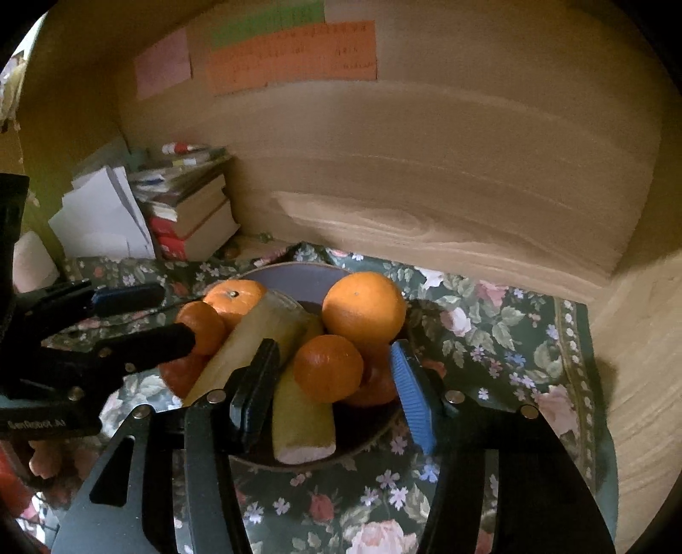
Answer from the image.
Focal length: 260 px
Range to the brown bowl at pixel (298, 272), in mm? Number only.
264
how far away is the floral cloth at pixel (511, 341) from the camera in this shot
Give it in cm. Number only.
21.7
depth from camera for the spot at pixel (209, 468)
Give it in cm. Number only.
4.7
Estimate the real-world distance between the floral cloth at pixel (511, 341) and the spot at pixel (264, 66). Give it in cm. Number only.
37.9
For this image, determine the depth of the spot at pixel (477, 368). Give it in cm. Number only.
19.2
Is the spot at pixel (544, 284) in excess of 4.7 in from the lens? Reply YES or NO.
YES.
